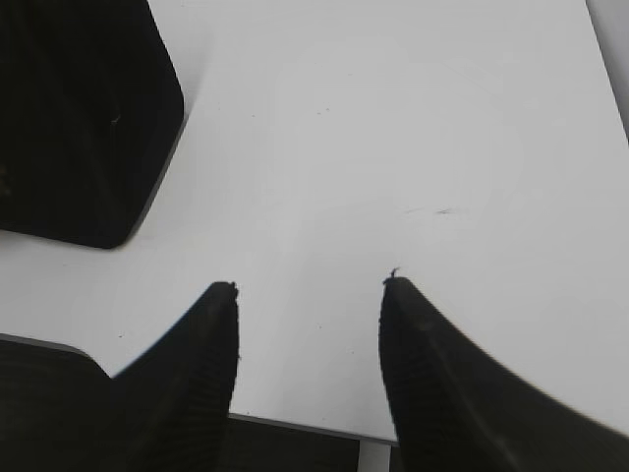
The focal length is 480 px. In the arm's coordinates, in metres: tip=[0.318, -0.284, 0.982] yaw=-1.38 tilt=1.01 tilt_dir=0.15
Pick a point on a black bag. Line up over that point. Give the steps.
Black bag: pixel (79, 118)
Where the gripper would land: (286, 451)
Offset right in the picture ≈ -0.146 m
Offset up in the picture ≈ 0.197 m
Picture right, in the arm's axes = (cos(yaw), sin(yaw)) = (cos(-1.38), sin(-1.38)) = (0.190, -0.982)
Picture up, in the arm's axes = (-sin(yaw), cos(yaw)) = (0.982, 0.190)
Move = offset right × picture right + offset up × picture up = -0.146 × (0.190, -0.982) + 0.197 × (0.982, 0.190) = (0.166, 0.181) m
New position = tip + move = (0.318, -0.284) + (0.166, 0.181) = (0.484, -0.103) m
Distance to move = √(0.166² + 0.181²) = 0.246 m
Lined up already (within 0.02 m)? 0.246 ≥ 0.02, so no
